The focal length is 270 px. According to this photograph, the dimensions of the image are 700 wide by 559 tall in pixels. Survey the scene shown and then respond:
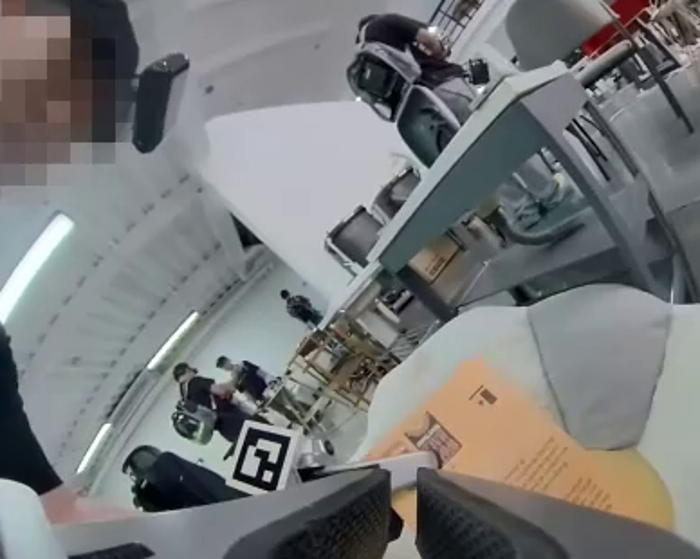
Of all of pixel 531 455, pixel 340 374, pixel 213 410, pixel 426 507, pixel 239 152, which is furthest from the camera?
pixel 239 152

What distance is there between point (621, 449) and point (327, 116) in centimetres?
437.0

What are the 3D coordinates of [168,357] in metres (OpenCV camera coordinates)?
(-3.056, 1.166, 4.164)

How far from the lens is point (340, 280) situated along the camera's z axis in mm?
2693

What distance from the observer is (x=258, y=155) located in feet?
9.96

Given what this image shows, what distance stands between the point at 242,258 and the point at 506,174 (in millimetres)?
4563

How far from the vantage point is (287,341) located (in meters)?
4.38

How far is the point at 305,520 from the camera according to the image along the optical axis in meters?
0.06

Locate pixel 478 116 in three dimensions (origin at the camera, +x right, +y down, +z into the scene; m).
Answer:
(0.194, -0.274, 0.393)

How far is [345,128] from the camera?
3707mm

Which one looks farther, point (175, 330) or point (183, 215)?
point (175, 330)

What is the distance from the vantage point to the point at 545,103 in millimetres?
349

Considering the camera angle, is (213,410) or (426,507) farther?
(213,410)

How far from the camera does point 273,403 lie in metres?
2.71

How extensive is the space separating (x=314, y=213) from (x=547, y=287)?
2.60 meters

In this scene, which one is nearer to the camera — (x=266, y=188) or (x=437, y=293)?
(x=437, y=293)

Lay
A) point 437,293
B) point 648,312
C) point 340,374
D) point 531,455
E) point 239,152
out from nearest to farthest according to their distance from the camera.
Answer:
point 531,455, point 648,312, point 437,293, point 340,374, point 239,152

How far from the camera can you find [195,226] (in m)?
3.46

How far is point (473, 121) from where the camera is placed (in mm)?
407

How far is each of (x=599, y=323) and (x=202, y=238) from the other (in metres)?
4.27

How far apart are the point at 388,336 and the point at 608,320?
1.96m

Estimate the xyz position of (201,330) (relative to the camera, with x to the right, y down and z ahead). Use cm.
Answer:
(-248.4, 76.6, 435.0)

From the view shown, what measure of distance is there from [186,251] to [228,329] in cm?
142.1
